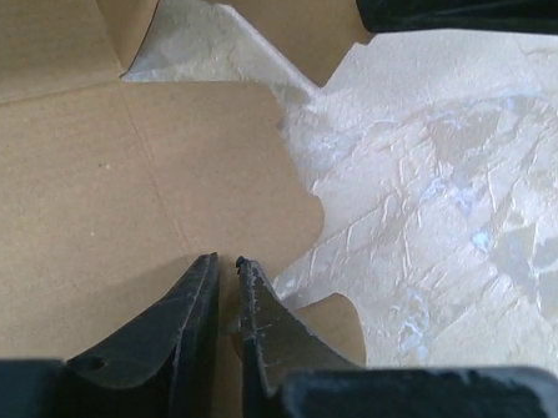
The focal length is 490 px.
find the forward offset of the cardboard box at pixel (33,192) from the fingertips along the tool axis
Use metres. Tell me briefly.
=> 0.015 m from the fingertips.
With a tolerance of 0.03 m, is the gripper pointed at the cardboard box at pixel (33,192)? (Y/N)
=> N
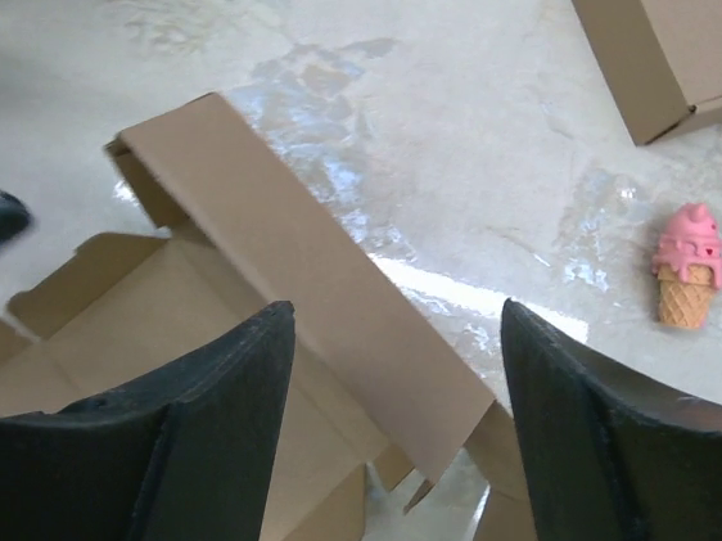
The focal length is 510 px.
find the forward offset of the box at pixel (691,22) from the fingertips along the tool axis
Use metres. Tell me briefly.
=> 0.203 m from the fingertips.
